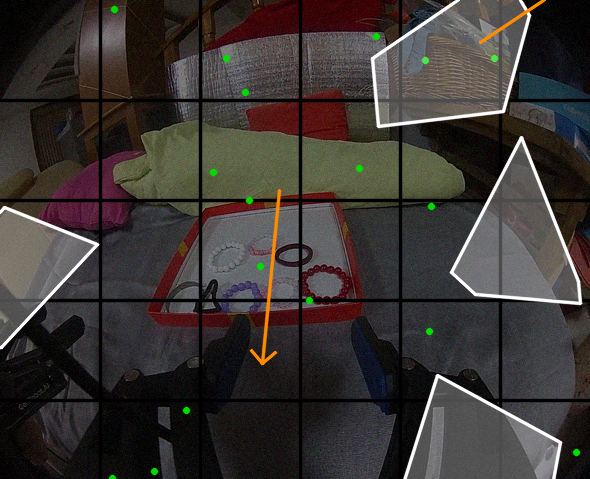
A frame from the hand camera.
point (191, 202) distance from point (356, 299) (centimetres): 40.5
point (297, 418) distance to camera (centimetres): 16.3
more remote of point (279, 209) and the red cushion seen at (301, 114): red cushion seen at (301, 114)
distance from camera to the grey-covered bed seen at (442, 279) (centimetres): 26.6
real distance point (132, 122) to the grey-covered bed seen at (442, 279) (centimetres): 115.8
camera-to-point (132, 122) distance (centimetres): 63.6
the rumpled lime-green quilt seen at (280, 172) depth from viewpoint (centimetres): 42.6
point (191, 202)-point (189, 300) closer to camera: point (189, 300)
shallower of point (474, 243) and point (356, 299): point (356, 299)
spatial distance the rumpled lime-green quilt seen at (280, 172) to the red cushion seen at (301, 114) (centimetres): 54.8
